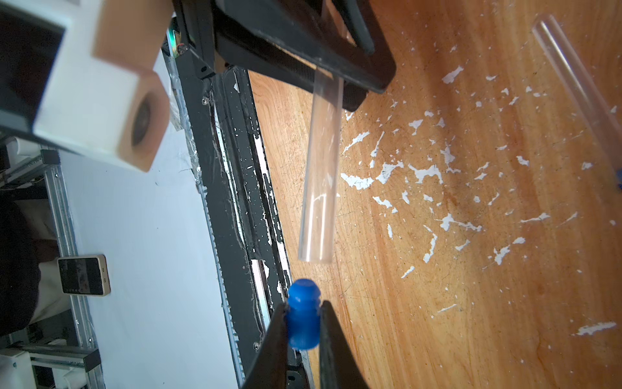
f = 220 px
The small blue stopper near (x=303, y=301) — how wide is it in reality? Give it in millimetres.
Maybe 13 millimetres.
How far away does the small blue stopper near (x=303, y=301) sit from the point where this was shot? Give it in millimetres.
Somewhere near 85 millimetres.
